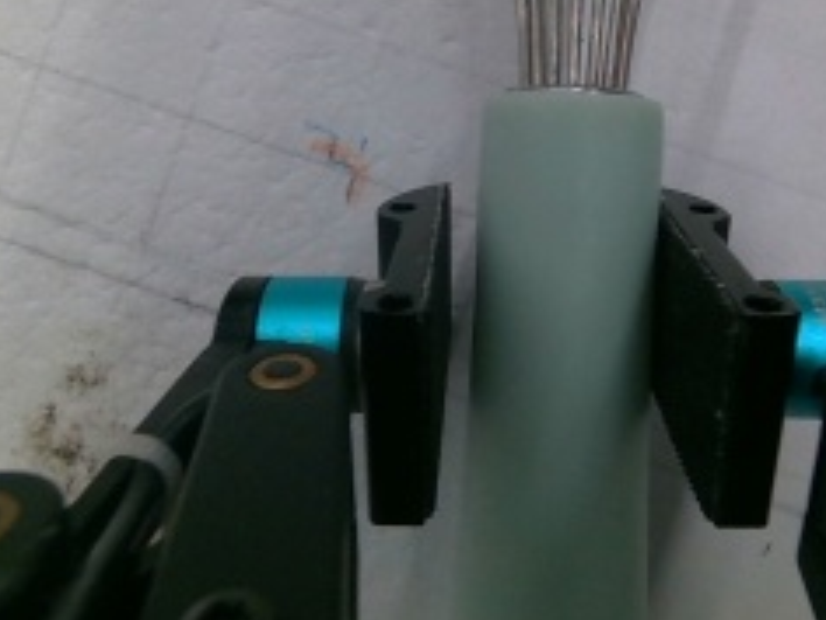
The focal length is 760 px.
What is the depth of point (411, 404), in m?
0.071
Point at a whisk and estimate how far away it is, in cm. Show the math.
Location: (551, 541)
Edges: (481, 208), (656, 217)
Apparent size = √((656 - 481)² + (217 - 208)²) = 175 px
Physical size ≈ 2.0 cm
Distance from the camera = focal length × physical size / apparent size = 760 × 2.0 / 175 = 8.7 cm
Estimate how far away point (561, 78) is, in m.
0.094
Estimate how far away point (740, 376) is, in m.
0.068
